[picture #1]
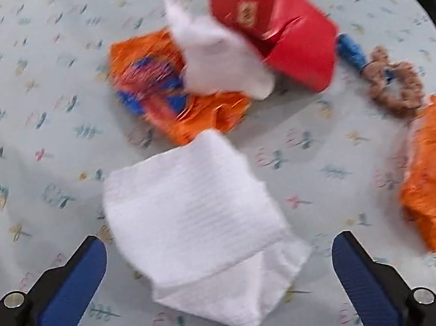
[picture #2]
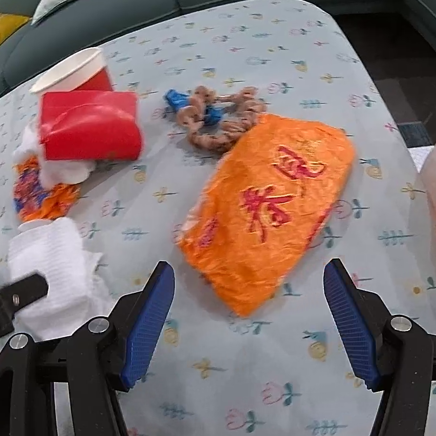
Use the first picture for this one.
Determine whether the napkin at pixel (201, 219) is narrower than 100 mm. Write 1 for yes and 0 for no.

1

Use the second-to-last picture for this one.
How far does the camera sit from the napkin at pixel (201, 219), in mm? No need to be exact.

The depth is 154 mm.

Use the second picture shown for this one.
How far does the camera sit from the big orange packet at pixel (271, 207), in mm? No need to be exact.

178 mm from the camera.

